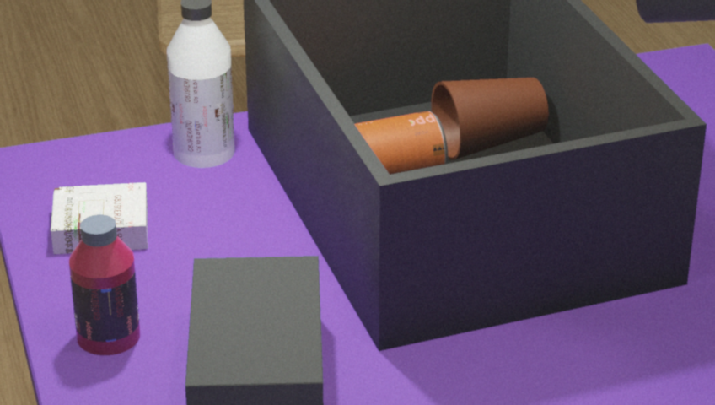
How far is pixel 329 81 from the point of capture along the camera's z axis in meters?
1.861

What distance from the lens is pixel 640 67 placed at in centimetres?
163.3

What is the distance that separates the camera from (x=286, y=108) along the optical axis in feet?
5.604

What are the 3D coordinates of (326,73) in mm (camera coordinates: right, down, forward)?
(-32, -133, 1855)

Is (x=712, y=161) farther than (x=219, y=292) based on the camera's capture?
Yes

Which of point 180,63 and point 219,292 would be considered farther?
point 180,63

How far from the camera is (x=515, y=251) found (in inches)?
61.06

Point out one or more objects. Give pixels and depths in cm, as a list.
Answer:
- bottle [201, 89]: 176.3 cm

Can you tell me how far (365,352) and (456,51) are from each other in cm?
45.6

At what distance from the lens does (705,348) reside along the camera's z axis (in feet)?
5.120

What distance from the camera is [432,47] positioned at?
1883mm

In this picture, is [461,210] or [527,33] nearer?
[461,210]

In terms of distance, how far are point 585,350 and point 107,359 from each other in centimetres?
41.4

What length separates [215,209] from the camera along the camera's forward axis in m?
1.747

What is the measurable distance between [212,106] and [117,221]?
0.557ft

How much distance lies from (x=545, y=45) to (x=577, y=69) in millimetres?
77

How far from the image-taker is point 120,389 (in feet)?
4.967

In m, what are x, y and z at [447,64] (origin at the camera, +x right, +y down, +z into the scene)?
(0.095, -0.146, 1.900)
